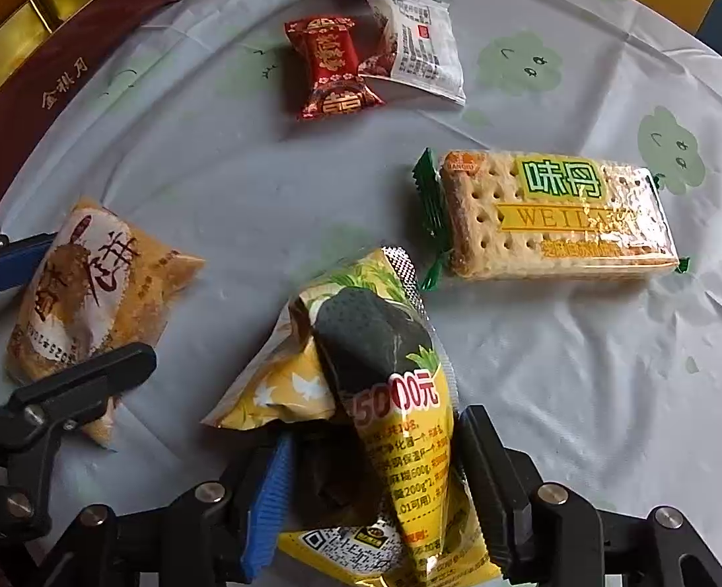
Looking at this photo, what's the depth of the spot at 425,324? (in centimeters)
11.9 cm
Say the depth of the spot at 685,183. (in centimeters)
15.1 cm
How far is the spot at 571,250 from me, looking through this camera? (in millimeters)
122 mm
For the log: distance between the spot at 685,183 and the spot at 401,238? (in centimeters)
15.3 cm
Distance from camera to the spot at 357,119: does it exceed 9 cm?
Yes
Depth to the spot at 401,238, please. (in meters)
0.145 m
